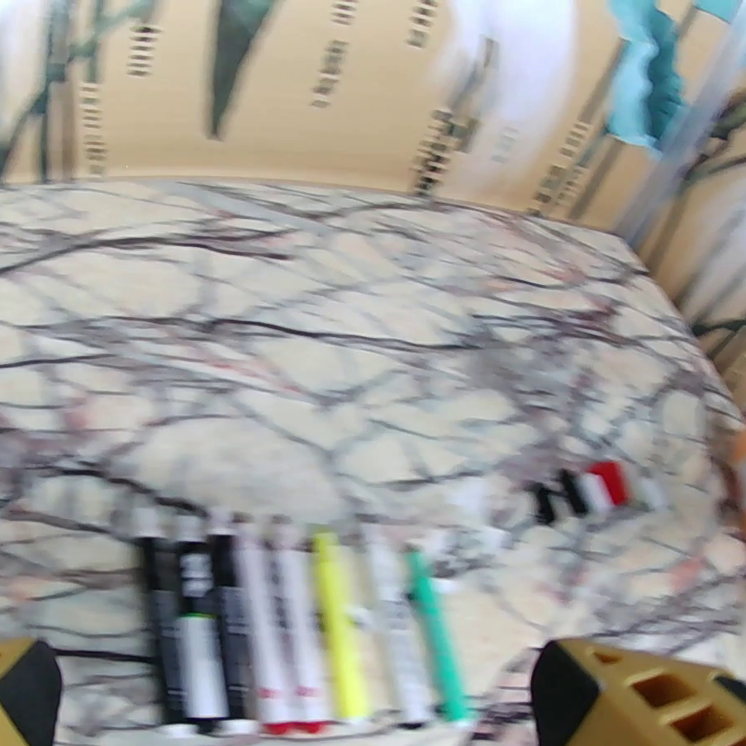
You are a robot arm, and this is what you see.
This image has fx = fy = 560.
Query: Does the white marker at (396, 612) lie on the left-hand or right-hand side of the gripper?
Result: right
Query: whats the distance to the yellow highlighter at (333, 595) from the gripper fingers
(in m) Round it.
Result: 0.21 meters
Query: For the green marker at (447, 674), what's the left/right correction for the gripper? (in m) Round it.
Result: right 0.10 meters
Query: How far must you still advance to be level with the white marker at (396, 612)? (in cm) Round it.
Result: 16 centimeters
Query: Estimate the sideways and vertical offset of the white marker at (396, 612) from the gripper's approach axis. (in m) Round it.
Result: right 0.07 meters; down 0.17 meters
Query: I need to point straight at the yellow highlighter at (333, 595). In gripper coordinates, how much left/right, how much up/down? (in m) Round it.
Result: right 0.03 meters; down 0.15 meters
